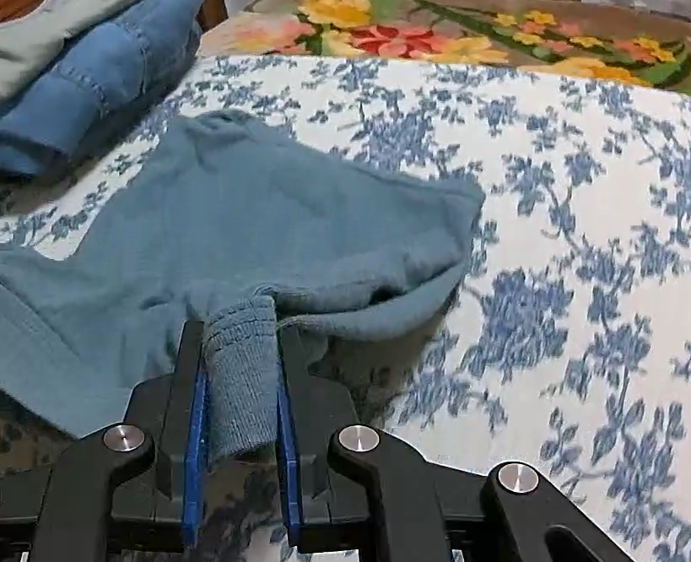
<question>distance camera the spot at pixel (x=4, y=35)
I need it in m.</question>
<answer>0.373 m</answer>
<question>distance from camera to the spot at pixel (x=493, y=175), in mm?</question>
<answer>387 mm</answer>
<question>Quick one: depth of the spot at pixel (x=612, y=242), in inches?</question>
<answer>12.9 in</answer>
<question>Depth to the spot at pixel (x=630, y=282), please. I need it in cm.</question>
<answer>30.4 cm</answer>
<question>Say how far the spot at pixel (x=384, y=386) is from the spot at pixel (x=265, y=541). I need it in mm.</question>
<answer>101 mm</answer>
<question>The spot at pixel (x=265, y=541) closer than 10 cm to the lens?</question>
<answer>nope</answer>
